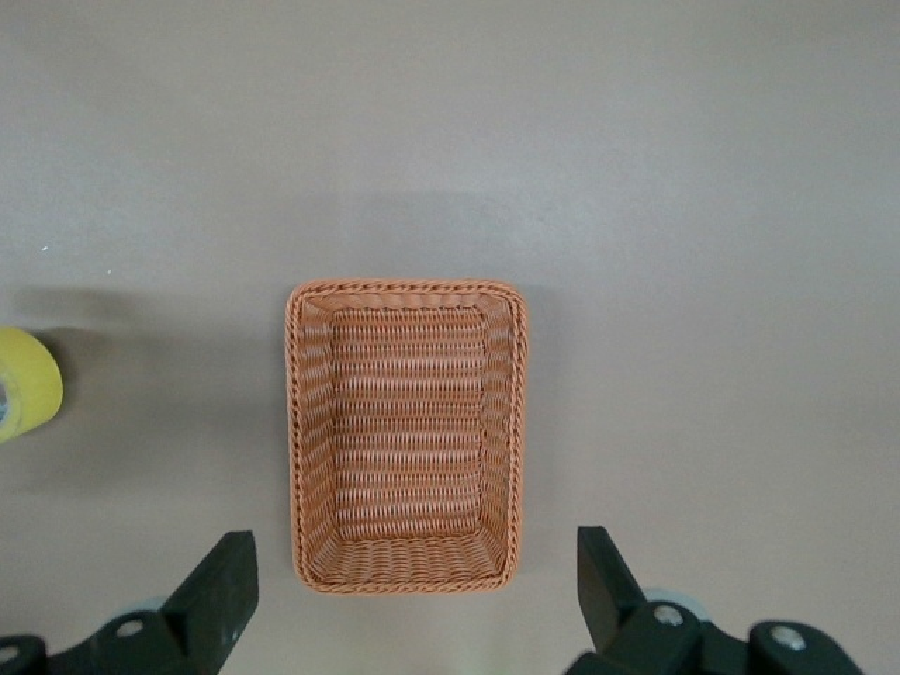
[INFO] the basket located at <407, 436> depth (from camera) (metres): 0.624
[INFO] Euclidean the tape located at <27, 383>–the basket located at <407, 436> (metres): 0.391
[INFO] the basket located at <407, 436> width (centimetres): 24.1
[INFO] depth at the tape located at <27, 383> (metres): 0.543
